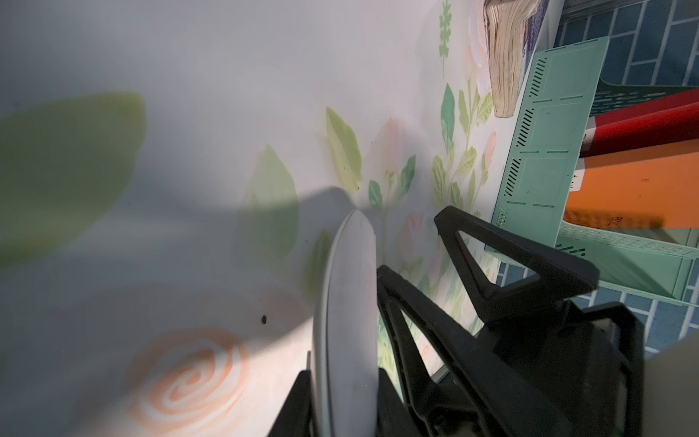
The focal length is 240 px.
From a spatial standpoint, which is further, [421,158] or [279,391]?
[421,158]

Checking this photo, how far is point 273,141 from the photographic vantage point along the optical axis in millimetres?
100

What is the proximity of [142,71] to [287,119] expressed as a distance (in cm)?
4.8

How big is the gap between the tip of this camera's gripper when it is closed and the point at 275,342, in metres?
0.041

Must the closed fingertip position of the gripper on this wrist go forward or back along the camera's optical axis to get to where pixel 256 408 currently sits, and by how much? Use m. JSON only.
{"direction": "forward", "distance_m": 0.025}

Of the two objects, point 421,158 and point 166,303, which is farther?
point 421,158

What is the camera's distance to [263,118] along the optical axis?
95mm

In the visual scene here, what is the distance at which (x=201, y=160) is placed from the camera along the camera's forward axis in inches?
3.23

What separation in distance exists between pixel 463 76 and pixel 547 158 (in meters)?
0.256

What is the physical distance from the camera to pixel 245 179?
0.094 m

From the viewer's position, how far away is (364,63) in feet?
0.422

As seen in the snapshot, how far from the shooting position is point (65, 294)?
65 millimetres

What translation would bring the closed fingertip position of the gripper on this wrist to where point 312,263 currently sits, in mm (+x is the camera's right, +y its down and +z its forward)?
(-15, -36, 34)

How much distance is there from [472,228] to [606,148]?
40.9cm

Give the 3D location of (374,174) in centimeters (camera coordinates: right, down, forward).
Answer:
(2.1, -3.5, 15.3)

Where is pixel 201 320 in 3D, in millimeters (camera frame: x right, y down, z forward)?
(-53, 30, 92)

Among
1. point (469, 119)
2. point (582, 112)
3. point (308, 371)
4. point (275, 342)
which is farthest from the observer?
point (582, 112)

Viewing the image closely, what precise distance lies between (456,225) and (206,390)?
0.520ft

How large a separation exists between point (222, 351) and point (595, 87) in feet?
1.767

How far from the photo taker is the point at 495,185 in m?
0.385

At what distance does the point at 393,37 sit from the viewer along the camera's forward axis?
5.54 inches

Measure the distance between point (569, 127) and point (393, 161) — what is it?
37.5 cm

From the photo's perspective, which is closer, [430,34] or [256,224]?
[256,224]

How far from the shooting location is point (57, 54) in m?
0.056

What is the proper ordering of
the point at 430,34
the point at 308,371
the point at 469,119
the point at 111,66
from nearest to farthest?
the point at 111,66 → the point at 308,371 → the point at 430,34 → the point at 469,119

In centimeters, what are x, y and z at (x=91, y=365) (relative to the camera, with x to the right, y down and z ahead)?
(-7.3, 3.6, 7.1)

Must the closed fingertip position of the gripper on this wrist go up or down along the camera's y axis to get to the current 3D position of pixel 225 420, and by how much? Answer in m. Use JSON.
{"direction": "down", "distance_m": 0.027}
